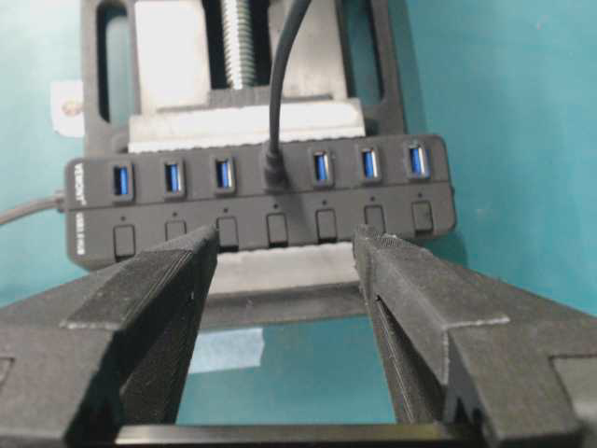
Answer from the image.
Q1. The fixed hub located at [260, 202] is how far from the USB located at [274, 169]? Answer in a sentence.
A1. As the crow flies, the USB located at [274, 169] to the fixed hub located at [260, 202] is 2.2 centimeters.

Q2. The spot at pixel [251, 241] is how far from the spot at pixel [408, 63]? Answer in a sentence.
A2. As the crow flies, the spot at pixel [408, 63] to the spot at pixel [251, 241] is 14.6 centimeters.

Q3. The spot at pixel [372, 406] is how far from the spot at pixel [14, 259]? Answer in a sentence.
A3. As the crow flies, the spot at pixel [14, 259] to the spot at pixel [372, 406] is 18.9 centimeters.

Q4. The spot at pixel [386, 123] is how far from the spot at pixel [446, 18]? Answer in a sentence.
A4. As the crow flies, the spot at pixel [446, 18] to the spot at pixel [386, 123] is 7.6 centimeters.

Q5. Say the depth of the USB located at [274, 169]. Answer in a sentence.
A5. The USB located at [274, 169] has a depth from the camera of 23.4 centimeters.

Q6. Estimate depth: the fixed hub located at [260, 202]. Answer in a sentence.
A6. From the lens, the fixed hub located at [260, 202] is about 25.1 centimeters away.

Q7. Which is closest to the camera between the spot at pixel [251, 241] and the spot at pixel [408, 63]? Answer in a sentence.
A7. Checking the spot at pixel [251, 241] against the spot at pixel [408, 63], the one with less depth is the spot at pixel [251, 241].

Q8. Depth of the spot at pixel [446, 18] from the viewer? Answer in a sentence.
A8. From where the picture was taken, the spot at pixel [446, 18] is about 33.2 centimeters away.

